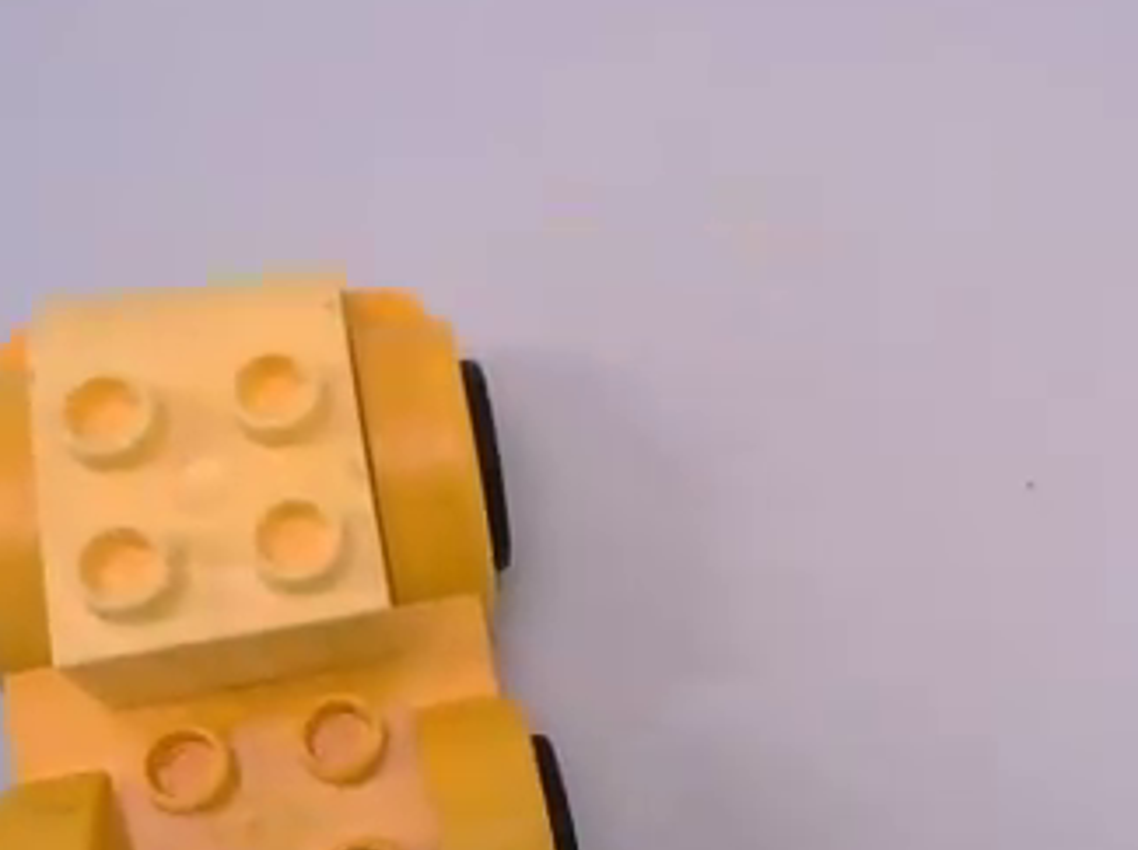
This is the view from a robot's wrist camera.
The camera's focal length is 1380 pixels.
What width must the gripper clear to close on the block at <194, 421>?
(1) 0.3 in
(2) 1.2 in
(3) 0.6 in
(2)
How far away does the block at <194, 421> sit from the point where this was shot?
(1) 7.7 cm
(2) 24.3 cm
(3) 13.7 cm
(3)
